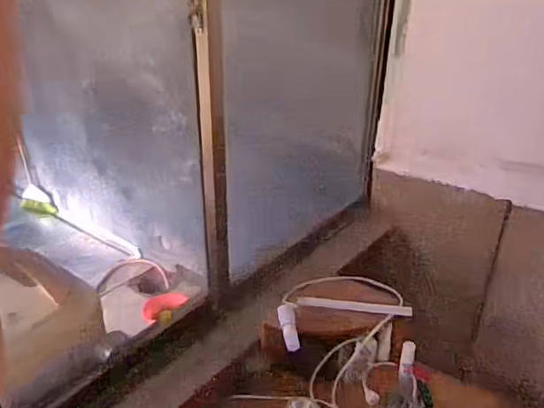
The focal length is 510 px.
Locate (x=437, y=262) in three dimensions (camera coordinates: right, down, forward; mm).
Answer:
(552, 198, 1717)

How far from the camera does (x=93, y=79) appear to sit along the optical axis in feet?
8.512

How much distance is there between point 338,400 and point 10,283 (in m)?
0.869

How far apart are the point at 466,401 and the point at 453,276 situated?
439 millimetres

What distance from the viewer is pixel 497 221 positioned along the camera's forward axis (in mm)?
1593

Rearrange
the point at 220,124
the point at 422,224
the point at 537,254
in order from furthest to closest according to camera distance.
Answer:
the point at 422,224
the point at 537,254
the point at 220,124

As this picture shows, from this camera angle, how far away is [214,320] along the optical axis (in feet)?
4.142

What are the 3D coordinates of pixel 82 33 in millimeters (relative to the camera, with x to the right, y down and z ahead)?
(-895, -800, 2475)

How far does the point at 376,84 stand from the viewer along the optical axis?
1.693 meters

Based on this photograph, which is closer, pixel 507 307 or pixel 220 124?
pixel 220 124

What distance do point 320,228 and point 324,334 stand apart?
0.463 m

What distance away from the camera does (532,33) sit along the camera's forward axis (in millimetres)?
1553

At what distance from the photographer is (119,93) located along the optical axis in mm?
2639

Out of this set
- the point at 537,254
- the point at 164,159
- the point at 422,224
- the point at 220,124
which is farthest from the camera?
the point at 164,159

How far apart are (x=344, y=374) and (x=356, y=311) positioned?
0.552ft

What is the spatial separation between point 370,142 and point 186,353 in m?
0.948

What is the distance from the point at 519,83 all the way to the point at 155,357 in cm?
135.3

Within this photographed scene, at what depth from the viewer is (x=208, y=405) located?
1.204 m

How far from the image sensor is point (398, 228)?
1755mm

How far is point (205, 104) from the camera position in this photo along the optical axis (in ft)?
3.702

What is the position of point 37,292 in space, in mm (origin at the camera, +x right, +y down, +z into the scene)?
(-562, 213, 1216)

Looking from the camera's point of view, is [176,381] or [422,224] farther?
[422,224]

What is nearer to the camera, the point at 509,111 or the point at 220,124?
the point at 220,124
